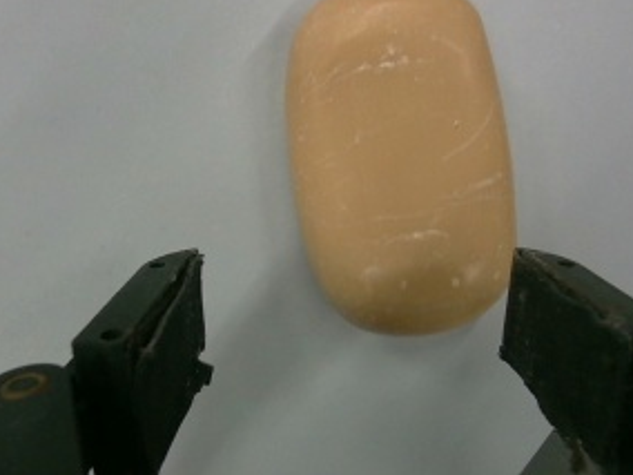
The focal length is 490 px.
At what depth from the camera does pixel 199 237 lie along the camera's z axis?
14.7 cm

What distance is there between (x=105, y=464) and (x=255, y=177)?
0.310 ft

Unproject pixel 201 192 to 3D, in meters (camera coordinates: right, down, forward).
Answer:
(-0.035, -0.013, 0.147)

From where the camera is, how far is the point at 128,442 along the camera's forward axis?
0.222ft

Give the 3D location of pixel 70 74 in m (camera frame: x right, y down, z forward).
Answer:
(-0.074, -0.049, 0.145)

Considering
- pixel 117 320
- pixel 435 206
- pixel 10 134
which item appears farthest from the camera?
pixel 10 134

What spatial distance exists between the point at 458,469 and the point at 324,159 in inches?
4.07

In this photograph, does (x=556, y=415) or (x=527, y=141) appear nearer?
(x=556, y=415)

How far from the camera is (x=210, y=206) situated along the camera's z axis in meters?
0.147

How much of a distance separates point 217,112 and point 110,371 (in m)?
0.099

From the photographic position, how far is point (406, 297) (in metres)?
0.118

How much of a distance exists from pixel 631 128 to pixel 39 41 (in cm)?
18.4

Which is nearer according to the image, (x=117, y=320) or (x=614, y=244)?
(x=117, y=320)

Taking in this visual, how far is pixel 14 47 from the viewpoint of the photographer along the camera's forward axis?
144 millimetres

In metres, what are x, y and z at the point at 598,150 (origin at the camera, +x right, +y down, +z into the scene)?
(0.088, -0.027, 0.151)

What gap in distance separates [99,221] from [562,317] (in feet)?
0.412

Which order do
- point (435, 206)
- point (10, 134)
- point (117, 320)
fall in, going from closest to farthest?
point (117, 320), point (435, 206), point (10, 134)

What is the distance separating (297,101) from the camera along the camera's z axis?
0.125 metres

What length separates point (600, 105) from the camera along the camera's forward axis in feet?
0.497

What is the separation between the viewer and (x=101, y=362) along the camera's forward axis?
0.215 feet

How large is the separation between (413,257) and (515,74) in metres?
0.075

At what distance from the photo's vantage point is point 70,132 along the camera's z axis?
0.144 metres
